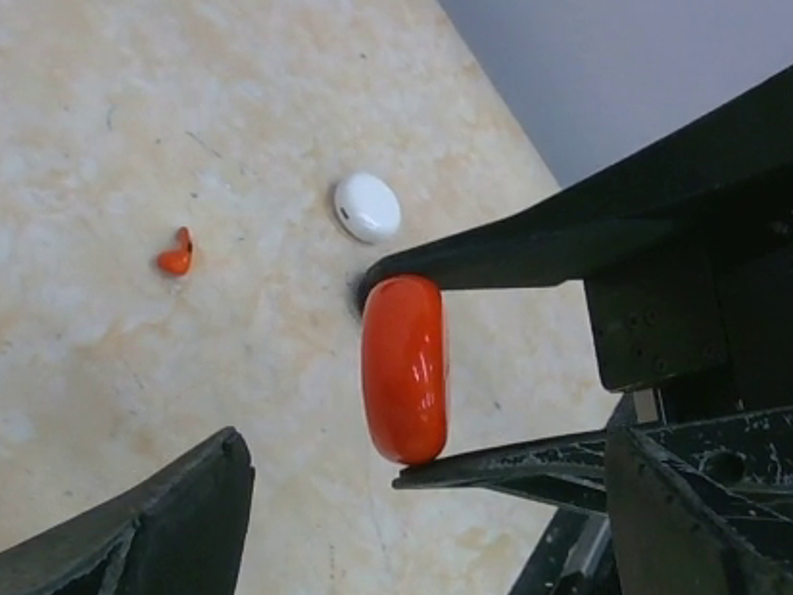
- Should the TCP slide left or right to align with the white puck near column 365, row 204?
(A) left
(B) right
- (A)
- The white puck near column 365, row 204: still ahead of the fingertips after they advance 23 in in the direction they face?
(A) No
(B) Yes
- (A)
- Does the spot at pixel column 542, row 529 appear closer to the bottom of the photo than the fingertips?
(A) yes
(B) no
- (A)
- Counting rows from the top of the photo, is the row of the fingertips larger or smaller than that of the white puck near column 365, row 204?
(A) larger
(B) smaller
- (A)
